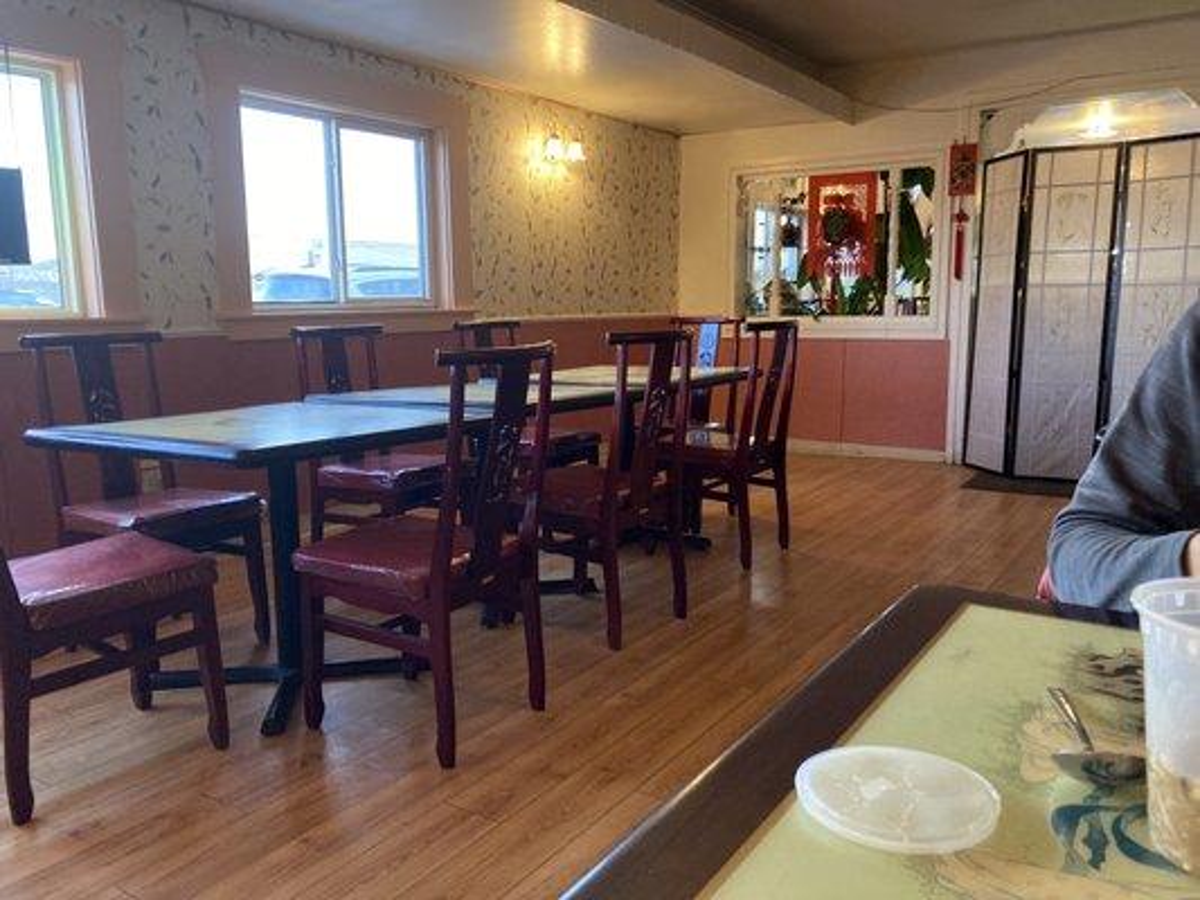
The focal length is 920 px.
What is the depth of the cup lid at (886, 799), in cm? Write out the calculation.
Opposite edges: (794, 781), (1000, 816)
True size ≈ 13.2 cm
Size in the image = √((1000 − 794)² + (816 − 781)²) = 209 px
Distance = focal length × true size / size in the image = 920 × 13.2 / 209 = 58.1 cm
